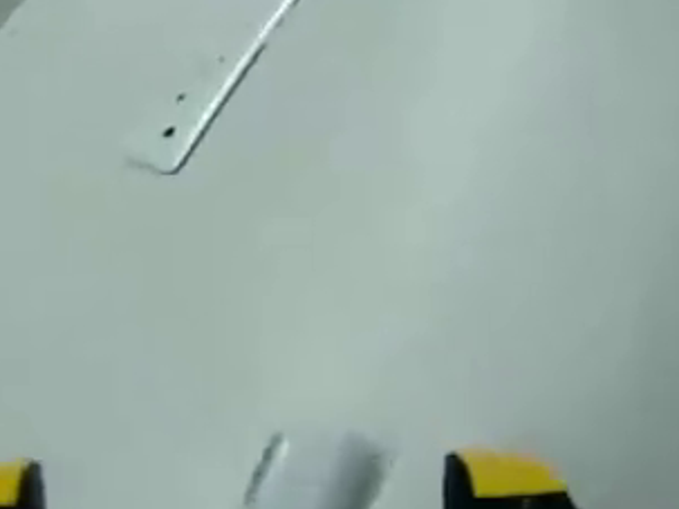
what depth is the spot at pixel (135, 368) at
1: 13 cm 2: 7 cm 3: 24 cm
Answer:
3
Need depth of the spot at pixel (162, 315) from the camera.
1: 25 cm 2: 6 cm 3: 12 cm
Answer:
1
Which one is closer up, the spot at pixel (205, 16) or the spot at pixel (77, 225)?
1: the spot at pixel (205, 16) 2: the spot at pixel (77, 225)
Answer:
2
